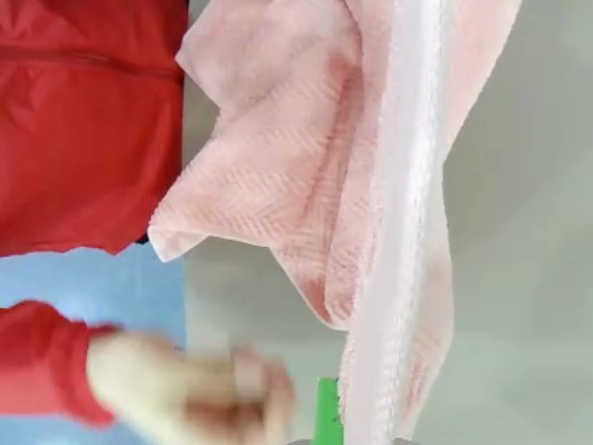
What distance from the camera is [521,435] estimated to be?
477mm

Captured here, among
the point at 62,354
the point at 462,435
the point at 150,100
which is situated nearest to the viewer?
the point at 62,354

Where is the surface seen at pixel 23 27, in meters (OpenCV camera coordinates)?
(-0.240, -0.172, 0.388)

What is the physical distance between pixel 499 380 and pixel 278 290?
25.9cm

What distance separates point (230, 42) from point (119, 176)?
0.640 feet

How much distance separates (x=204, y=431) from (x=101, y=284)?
173.8 cm

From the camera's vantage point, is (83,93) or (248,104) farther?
(248,104)

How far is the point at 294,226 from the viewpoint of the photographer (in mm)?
546

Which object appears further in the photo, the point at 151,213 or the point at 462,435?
the point at 151,213

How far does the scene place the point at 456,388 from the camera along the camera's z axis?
1.648ft

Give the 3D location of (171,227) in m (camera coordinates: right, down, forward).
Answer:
(-0.137, 0.004, 0.558)

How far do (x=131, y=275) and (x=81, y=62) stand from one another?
1481mm

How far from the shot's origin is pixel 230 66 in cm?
57.3

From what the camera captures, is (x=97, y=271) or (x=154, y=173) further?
(x=97, y=271)

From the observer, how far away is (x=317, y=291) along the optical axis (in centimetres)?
55.3

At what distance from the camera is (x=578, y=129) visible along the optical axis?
1.408 feet

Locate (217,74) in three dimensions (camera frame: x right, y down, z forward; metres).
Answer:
(-0.093, -0.171, 0.582)

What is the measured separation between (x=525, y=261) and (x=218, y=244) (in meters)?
0.341

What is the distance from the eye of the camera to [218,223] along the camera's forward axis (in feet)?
1.775

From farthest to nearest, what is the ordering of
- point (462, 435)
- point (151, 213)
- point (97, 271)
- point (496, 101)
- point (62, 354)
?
1. point (97, 271)
2. point (151, 213)
3. point (462, 435)
4. point (496, 101)
5. point (62, 354)

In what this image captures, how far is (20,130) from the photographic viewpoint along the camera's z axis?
0.409 metres

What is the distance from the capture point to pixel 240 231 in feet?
1.762

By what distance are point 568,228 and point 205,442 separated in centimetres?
36.9
